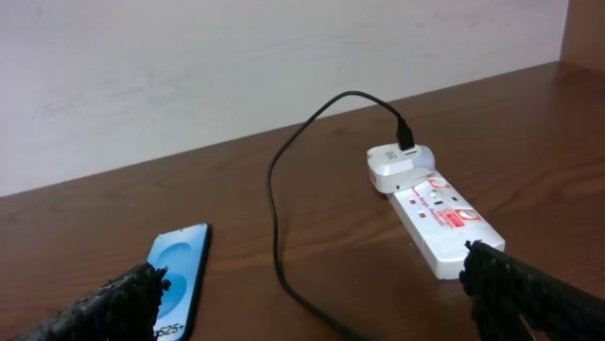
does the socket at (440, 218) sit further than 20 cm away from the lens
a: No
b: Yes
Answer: b
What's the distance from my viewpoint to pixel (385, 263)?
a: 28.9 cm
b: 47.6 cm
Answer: a
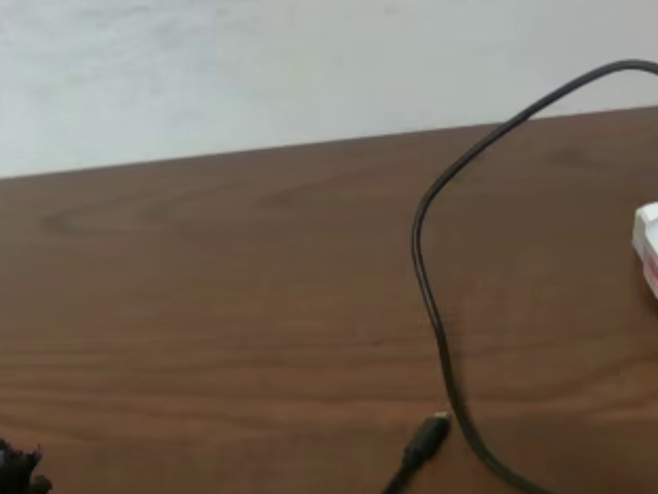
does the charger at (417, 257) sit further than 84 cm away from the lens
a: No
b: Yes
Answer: a
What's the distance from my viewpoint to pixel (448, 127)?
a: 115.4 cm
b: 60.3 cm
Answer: b
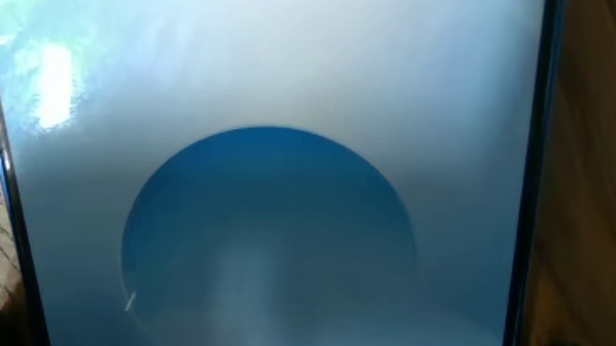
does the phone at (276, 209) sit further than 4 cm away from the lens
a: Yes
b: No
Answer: a
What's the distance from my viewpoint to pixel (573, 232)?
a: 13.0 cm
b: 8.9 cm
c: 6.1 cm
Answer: b
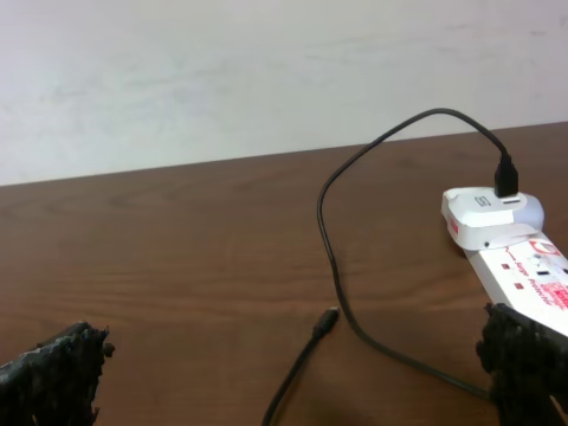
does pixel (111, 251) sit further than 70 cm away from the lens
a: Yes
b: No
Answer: b
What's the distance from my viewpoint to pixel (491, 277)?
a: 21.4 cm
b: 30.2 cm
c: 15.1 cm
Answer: b
